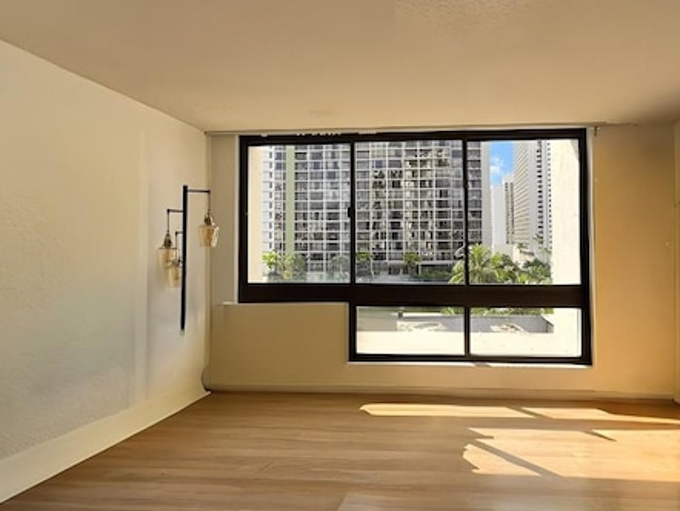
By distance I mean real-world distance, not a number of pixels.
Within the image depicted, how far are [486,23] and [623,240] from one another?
2.84 metres

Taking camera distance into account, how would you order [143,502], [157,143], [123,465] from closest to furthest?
[143,502] < [123,465] < [157,143]

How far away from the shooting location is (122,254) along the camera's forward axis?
3630 millimetres

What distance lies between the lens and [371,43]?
8.10 feet

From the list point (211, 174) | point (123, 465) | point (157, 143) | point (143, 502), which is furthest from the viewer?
point (211, 174)

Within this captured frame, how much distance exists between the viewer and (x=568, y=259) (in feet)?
14.5

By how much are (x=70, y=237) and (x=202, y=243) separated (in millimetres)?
1446

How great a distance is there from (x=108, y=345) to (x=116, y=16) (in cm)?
211

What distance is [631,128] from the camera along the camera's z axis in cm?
409

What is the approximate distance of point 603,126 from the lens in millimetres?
4139

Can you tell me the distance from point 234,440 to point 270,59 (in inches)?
97.0

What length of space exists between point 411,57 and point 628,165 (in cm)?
261

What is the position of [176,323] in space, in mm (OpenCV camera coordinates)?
(-1308, 544, 4351)

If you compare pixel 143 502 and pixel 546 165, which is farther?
pixel 546 165

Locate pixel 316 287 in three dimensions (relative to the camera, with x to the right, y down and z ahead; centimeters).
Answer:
(-21, 29, 489)

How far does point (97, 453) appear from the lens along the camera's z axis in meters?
3.44

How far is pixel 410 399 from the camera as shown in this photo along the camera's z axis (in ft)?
14.5

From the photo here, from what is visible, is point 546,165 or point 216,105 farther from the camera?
point 546,165

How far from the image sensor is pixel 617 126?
4115 millimetres

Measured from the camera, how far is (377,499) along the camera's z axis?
8.66 feet

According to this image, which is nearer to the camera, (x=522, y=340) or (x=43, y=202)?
(x=43, y=202)

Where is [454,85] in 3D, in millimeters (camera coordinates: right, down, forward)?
(724, -1070, 3080)

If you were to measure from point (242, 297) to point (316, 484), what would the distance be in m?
2.44
